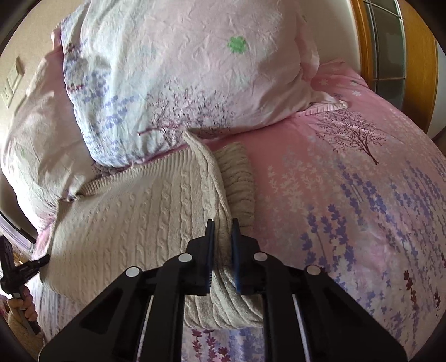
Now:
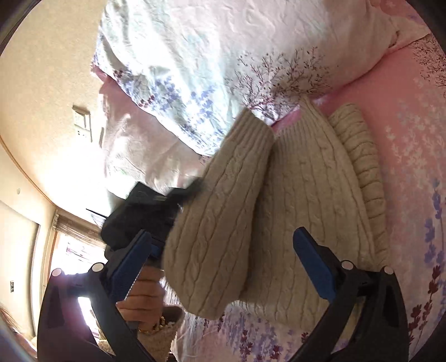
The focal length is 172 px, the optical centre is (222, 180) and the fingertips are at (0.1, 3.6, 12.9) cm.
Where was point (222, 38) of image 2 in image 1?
[166, 60]
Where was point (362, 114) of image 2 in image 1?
[249, 154]
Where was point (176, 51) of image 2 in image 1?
[126, 53]
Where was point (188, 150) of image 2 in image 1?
[85, 152]
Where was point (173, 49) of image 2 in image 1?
[125, 50]
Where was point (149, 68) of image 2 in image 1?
[95, 57]
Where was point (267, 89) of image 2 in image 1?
[176, 115]
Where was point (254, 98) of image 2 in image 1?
[162, 120]
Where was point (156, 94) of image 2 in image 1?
[86, 84]
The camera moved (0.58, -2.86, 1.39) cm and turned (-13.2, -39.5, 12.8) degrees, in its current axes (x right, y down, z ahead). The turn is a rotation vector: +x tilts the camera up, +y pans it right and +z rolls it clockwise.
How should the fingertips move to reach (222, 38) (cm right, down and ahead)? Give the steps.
Same point in image 1: (166, 60)
Lens distortion: too large to triangulate
Depth ~ 12.9 cm
Right of the camera ~ 0.0 cm
Down from the camera ~ -14.3 cm
Offset = (right, down, depth) - fingertips = (0.0, -14.3, 12.9) - (0.1, 3.6, 12.9) = (-0.1, -17.9, 0.0) cm
Between the fingers? no
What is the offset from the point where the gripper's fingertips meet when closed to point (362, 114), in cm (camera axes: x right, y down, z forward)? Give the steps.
Same point in image 1: (249, 154)
Lens distortion: too large to triangulate
Depth ~ 11.8 cm
Right of the camera ~ 13.9 cm
Down from the camera ~ -6.6 cm
Offset = (right, down, depth) - fingertips = (13.9, -6.6, 11.8) - (0.1, 3.6, 12.9) = (13.8, -10.2, -1.1) cm
Between the fingers? no
